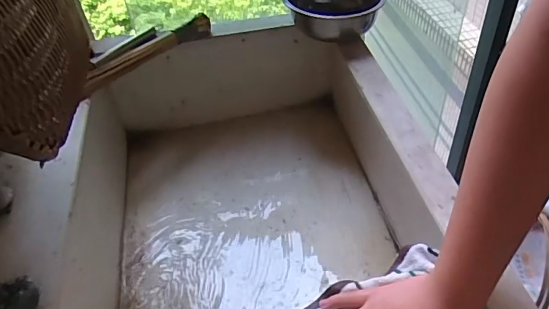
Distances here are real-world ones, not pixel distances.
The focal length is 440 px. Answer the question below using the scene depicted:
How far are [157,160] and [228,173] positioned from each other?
0.481ft

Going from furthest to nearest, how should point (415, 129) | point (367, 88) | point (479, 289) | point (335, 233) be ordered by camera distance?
point (335, 233), point (367, 88), point (415, 129), point (479, 289)

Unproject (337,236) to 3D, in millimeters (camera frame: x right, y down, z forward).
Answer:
(108, 138, 743)

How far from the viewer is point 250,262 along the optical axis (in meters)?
0.73

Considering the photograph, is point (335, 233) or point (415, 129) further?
point (335, 233)

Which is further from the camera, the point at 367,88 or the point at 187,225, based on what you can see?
the point at 187,225

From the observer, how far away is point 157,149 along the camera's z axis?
0.93 meters

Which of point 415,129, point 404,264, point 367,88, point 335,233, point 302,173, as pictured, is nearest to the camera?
point 404,264

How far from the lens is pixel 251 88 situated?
91.8cm

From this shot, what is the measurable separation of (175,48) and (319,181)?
1.156 ft

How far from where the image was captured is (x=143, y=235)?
2.544 ft

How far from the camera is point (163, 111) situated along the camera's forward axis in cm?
90.2

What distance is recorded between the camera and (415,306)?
425mm

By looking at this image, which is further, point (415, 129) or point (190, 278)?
point (190, 278)

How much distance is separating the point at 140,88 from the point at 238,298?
41.5 cm

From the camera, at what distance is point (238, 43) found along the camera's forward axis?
0.84 m

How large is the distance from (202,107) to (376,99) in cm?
40.2

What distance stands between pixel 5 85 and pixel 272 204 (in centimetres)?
50.7

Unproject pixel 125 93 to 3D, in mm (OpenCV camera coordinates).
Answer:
(-262, -111, 827)

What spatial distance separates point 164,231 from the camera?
30.65 inches

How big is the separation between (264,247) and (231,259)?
0.06 metres

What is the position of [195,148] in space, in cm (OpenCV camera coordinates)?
(-16.0, -1.4, 94.0)

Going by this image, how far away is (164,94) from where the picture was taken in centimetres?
87.5
